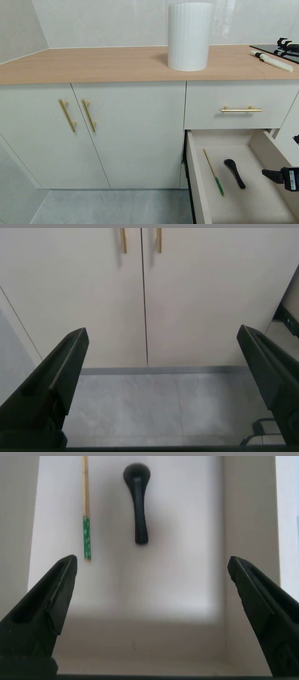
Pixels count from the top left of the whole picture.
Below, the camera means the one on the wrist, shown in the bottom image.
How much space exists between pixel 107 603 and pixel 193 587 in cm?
14.7

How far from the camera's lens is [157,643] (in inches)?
13.14

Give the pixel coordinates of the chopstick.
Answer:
(86,512)

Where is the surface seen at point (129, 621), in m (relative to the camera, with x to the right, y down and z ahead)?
(-0.035, 0.091, 0.343)

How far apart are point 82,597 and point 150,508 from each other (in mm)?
192

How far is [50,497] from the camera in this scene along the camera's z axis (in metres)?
0.35

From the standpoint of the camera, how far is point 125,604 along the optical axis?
1.140ft

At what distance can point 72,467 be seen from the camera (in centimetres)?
34.7

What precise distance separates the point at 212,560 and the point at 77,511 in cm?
24.5

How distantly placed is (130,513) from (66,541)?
0.400ft

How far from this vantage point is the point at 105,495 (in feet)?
1.14

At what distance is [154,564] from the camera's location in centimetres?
35.0

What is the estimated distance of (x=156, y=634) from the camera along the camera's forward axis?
33.6cm

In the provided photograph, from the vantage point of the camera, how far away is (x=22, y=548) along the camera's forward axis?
313mm

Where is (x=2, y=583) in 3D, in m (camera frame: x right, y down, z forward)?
(-0.203, 0.021, 0.271)
